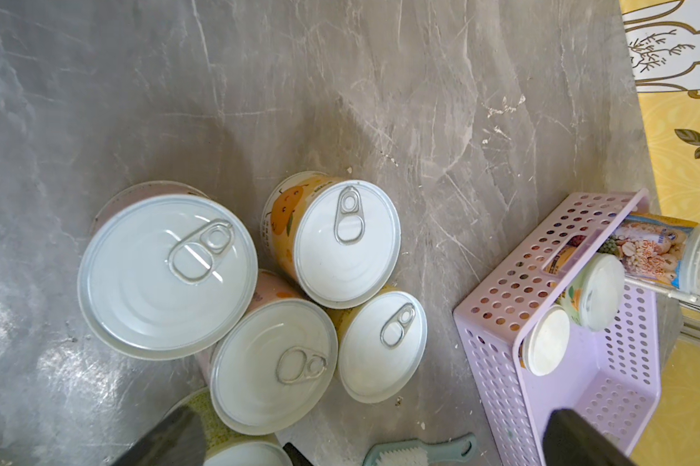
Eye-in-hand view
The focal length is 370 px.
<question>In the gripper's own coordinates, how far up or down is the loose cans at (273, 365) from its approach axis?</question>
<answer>down by 7.6 centimeters</answer>
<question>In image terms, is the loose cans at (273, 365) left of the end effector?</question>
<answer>yes</answer>
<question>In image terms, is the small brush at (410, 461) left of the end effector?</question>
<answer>no</answer>
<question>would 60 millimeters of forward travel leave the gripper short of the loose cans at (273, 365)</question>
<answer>yes</answer>
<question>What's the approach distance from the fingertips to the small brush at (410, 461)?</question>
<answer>around 15.9 centimeters</answer>
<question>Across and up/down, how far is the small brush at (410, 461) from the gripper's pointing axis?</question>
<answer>right by 4.1 centimeters / down by 27.0 centimeters</answer>
